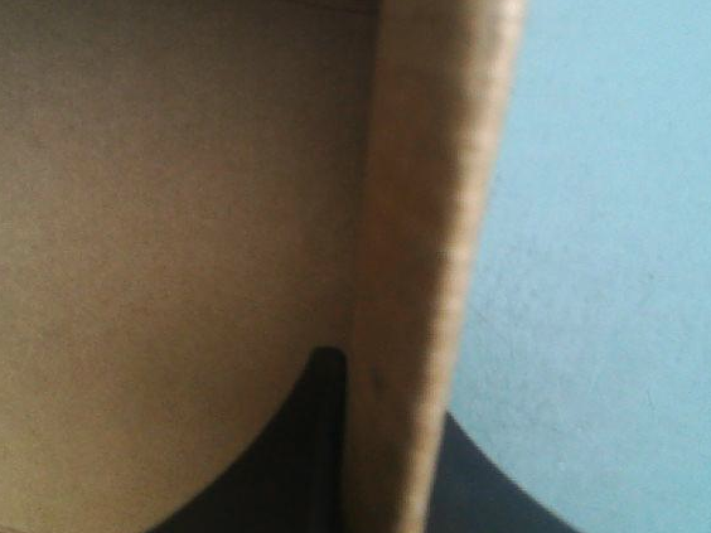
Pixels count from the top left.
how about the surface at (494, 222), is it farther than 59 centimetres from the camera no
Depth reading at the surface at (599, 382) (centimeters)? 27.3 centimetres
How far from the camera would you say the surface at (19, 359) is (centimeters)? 17.5 centimetres
